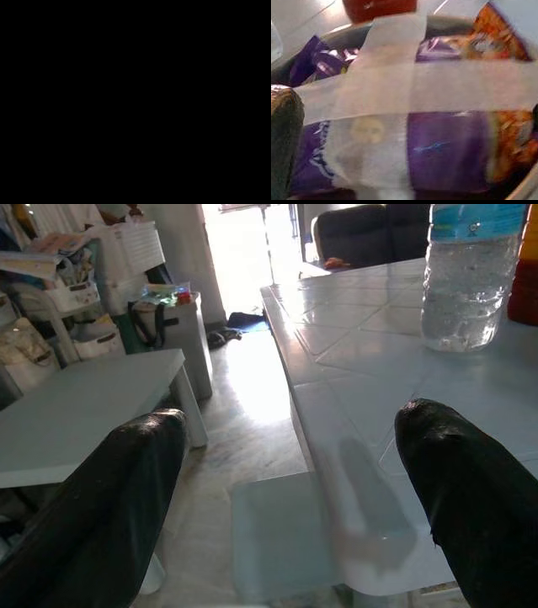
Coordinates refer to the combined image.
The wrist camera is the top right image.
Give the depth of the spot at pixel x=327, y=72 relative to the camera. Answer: The depth is 17.4 cm.
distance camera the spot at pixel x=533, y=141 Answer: Around 12.4 cm.
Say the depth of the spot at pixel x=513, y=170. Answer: Close to 12.6 cm.
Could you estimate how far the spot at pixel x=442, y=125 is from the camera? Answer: Estimated at 13.1 cm.
